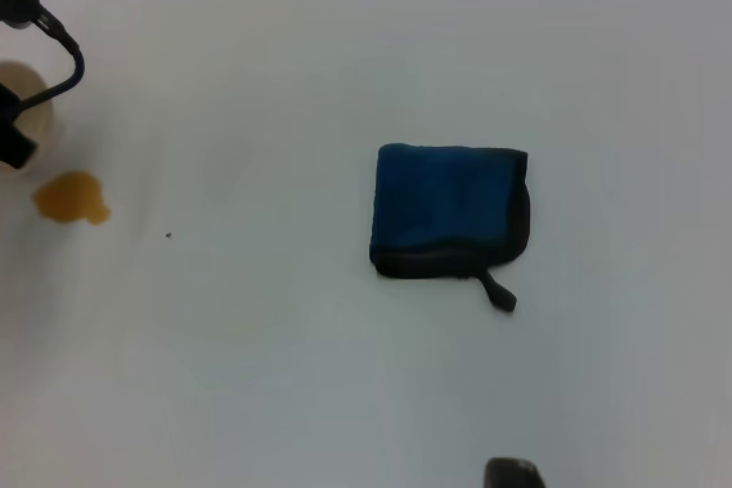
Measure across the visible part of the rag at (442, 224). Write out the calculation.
True size ≈ 11.3 cm
Opposite edges: (373, 218), (529, 232)
Apparent size = √((529 - 373)² + (232 - 218)²) = 157 px
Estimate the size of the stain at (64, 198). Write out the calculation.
True size ≈ 5.5 cm
Opposite edges: (32, 198), (102, 198)
Apparent size = 102 - 32 = 70 px
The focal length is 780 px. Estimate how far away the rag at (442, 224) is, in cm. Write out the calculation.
Distance = focal length · true size / apparent size = 780 · 11.3 / 157 = 56.1 cm
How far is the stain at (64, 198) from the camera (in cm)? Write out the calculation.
Distance = focal length · true size / apparent size = 780 · 5.5 / 70 = 61.3 cm
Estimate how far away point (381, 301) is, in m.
0.553
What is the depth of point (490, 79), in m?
0.659
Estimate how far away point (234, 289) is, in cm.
56.5
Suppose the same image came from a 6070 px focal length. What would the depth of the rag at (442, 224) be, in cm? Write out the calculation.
Distance = focal length · true size / apparent size = 6070 · 11.3 / 157 = 436.9 cm
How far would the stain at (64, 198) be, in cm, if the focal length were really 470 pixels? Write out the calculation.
Distance = focal length · true size / apparent size = 470 · 5.5 / 70 = 36.9 cm
